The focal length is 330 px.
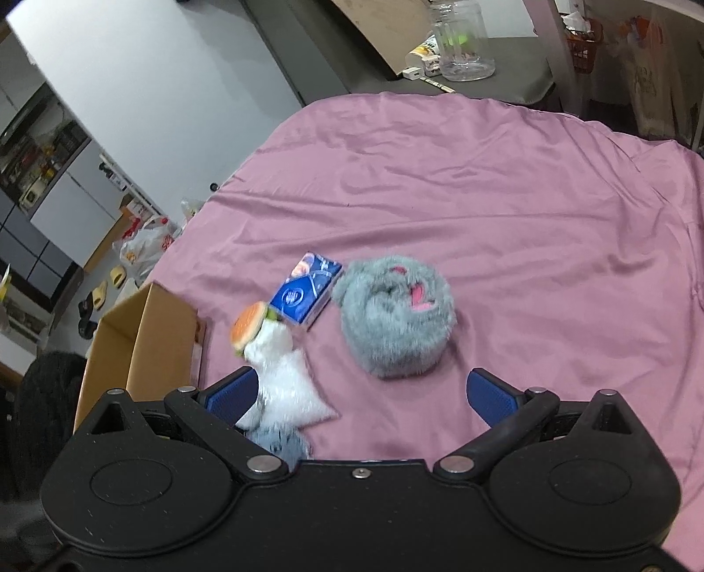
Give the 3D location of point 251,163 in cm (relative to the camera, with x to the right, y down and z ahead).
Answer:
(-21.4, -24.4, 57.6)

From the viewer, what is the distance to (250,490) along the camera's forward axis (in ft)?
0.159

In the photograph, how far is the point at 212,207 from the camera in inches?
21.46

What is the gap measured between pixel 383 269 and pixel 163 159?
139.9cm

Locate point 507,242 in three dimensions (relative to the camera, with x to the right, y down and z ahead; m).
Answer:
(0.131, -0.043, 0.272)

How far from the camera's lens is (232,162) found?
1.417m

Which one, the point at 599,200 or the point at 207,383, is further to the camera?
the point at 207,383

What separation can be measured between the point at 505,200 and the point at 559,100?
16.09 inches

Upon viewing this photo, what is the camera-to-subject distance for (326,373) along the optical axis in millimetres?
272

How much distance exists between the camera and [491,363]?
0.739ft

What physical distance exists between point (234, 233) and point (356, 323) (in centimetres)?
33.2

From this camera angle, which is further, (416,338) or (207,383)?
(207,383)

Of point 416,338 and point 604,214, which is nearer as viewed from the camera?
point 416,338

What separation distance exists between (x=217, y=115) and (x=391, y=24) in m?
0.989

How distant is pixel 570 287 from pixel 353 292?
17.6 centimetres

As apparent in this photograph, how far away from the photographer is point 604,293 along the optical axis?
0.708ft

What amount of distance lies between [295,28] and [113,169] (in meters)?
1.093

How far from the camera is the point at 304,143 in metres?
0.524

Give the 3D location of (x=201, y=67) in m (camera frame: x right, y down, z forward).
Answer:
(-0.713, -0.990, 1.083)

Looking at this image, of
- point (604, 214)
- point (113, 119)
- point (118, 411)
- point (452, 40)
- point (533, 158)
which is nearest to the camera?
point (118, 411)

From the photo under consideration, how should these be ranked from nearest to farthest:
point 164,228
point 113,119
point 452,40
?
point 452,40
point 113,119
point 164,228

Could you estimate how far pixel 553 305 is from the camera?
22.9 centimetres

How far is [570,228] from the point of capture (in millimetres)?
252
